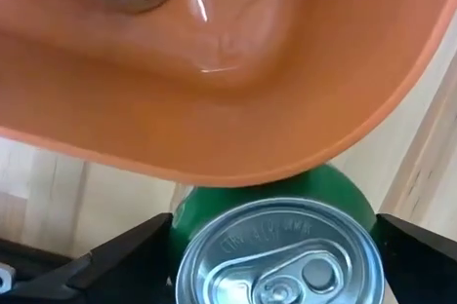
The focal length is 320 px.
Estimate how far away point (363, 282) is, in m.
0.09
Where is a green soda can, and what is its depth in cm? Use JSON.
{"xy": [279, 284], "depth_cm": 8.8}
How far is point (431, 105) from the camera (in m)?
0.19
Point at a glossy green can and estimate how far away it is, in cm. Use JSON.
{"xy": [320, 184], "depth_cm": 9.0}
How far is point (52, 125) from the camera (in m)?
0.08
